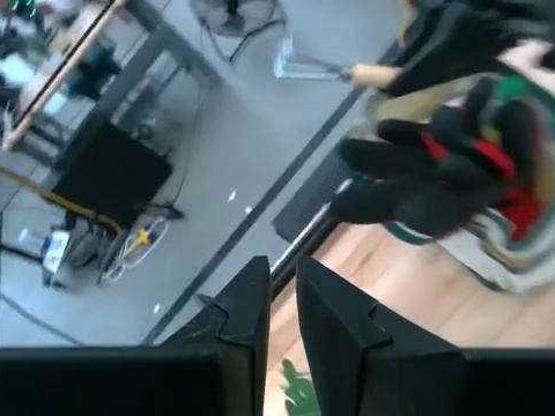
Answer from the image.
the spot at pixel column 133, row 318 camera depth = 6.6ft
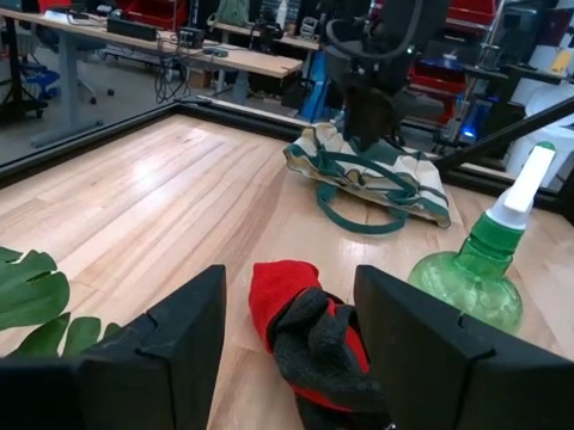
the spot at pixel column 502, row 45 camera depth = 12.3ft
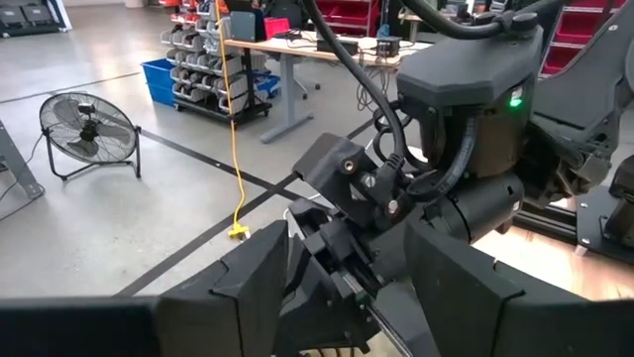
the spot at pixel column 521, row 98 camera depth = 0.5ft
